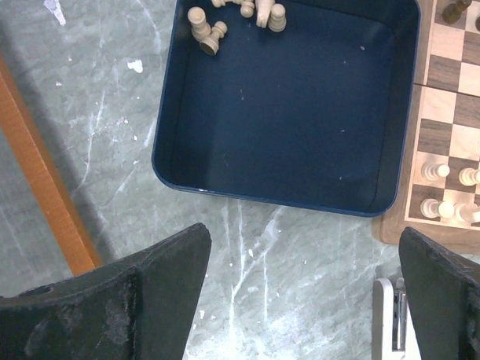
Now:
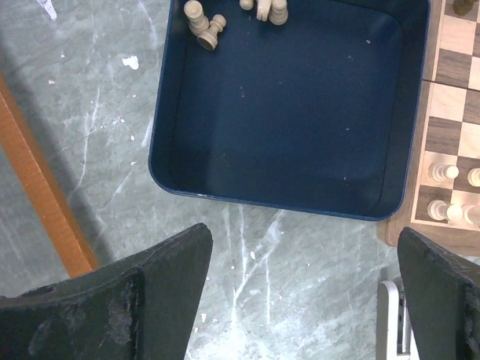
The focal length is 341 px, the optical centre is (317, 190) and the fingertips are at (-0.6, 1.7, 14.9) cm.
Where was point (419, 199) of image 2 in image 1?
[412, 197]
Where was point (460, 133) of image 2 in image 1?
[451, 134]
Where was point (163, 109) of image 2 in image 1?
[166, 109]
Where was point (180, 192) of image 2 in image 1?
[181, 187]
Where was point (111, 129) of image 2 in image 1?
[114, 129]
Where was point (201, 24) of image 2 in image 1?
[203, 30]
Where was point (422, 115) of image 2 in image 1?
[414, 118]
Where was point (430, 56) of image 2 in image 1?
[421, 61]
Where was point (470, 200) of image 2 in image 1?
[462, 199]
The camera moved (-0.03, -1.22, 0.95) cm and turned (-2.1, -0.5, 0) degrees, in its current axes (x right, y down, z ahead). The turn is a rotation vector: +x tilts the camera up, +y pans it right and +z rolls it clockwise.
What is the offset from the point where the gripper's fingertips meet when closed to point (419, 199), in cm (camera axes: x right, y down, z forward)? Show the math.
Match in image 1: (412, 197)
Lens distortion: small
Corrected for the turn = (412, 197) rotated by (2.1, 0.5, 0) degrees = (415, 185)
Shift in y = 185 - 199 = -14 px
Pixels from centre = 185 - 190 = -5 px
Depth = (focal length × move down - pixels from centre × move ahead) / shift = (341 × (-1.22) - (-5) × 0.95) / (-14) = (-416.02 - (-4.75)) / (-14) = -411.27 / (-14) = 29.4 cm
Right of the camera = (x - centre x) × depth / focal length = (419 - 317) × 29.4 / 341 = 8.8 cm
Down from the camera = (y - centre y) × depth / focal length = (199 - 190) × 29.4 / 341 = 0.8 cm
Offset = (right, down, depth) - fingertips = (8.8, 0.8, 29.4) - (-0.6, 1.7, 14.9) = (9.4, -0.9, 14.5) cm
Between the fingers? no
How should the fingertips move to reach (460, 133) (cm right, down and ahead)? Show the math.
Match in image 1: (451, 134)
Lens distortion: small
Corrected for the turn = (451, 134) rotated by (2.1, 0.5, 0) degrees = (455, 121)
Shift in y = 121 - 133 = -12 px
Pixels from centre = 121 - 190 = -69 px
Depth = (focal length × move down - pixels from centre × move ahead) / shift = (341 × (-1.22) - (-69) × 0.95) / (-12) = (-416.02 - (-65.55)) / (-12) = -350.47 / (-12) = 29.2 cm
Right of the camera ≈ 12.4 cm
Down from the camera ≈ -5.0 cm
Offset = (right, down, depth) - fingertips = (12.4, -5.0, 29.2) - (-0.6, 1.7, 14.9) = (13.0, -6.7, 14.3) cm
Between the fingers? no
